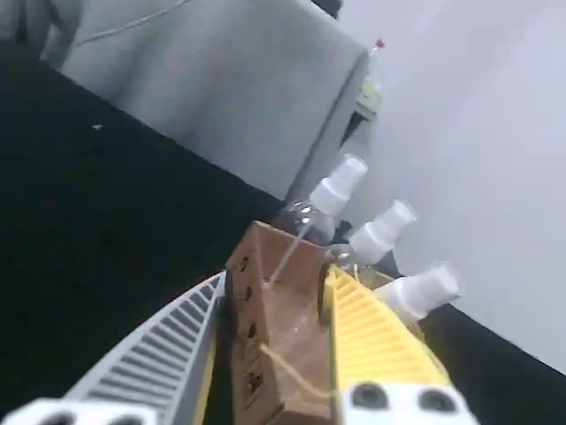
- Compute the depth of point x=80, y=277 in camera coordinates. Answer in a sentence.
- Measured from the camera, point x=80, y=277 is 0.26 m away.
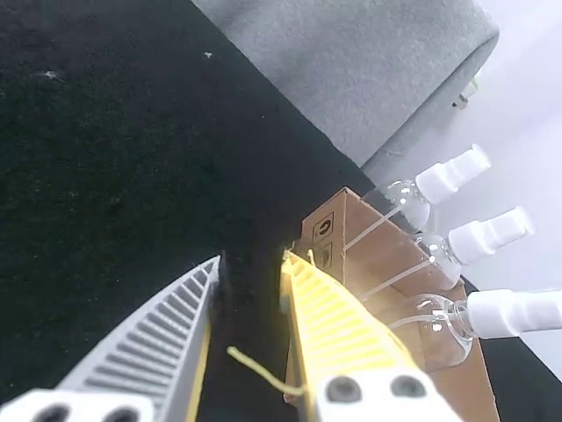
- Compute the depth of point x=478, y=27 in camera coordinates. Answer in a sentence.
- Measured from the camera, point x=478, y=27 is 0.56 m away.
